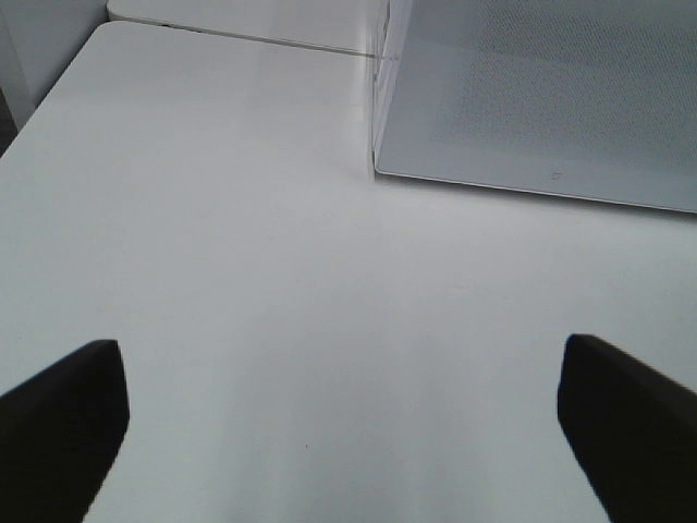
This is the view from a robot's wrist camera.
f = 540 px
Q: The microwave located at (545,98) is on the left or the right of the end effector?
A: right
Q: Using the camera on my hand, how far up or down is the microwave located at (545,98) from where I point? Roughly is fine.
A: up 23mm
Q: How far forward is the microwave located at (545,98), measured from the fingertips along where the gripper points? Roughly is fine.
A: 337mm
